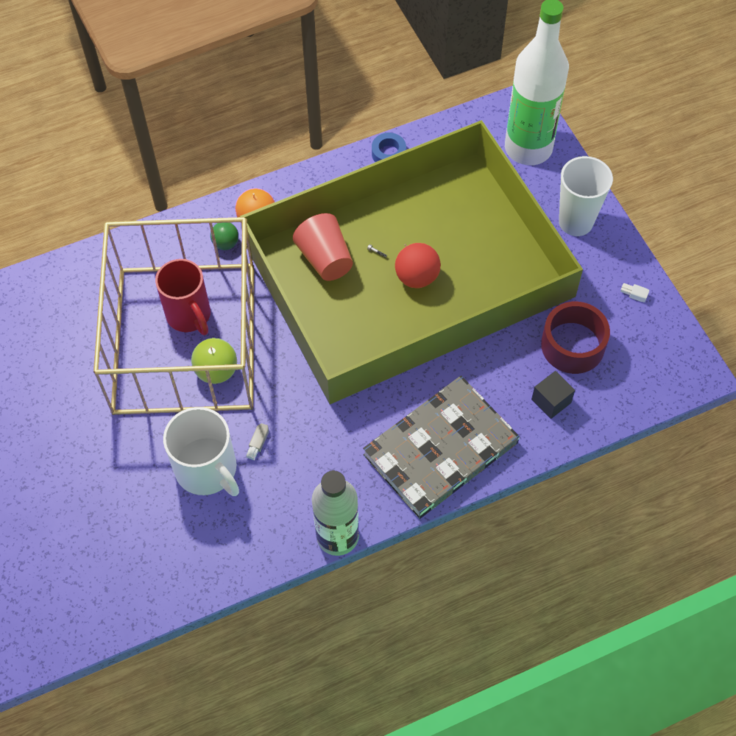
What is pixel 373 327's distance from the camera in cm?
181.0

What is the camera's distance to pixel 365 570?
7.769 ft

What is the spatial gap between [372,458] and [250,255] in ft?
1.200

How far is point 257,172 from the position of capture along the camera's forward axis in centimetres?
281.0

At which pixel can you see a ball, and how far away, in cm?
(225, 235), 184.5 cm

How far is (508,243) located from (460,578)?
0.758 m

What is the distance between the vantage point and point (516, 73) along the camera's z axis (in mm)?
1810

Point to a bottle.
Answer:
(335, 514)

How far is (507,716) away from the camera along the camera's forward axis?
4.678ft

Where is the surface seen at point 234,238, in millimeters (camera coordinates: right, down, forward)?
(-198, -192, 1853)

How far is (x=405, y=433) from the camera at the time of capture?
5.606 feet

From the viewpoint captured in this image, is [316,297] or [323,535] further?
[316,297]

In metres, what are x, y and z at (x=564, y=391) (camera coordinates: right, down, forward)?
(0.271, 0.033, 1.718)

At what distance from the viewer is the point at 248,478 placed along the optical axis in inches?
67.07

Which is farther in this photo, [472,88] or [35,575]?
[472,88]

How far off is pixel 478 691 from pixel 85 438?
93.0 centimetres

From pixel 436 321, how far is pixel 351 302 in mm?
129

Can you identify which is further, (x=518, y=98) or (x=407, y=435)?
(x=518, y=98)

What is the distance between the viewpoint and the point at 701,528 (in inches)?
94.61
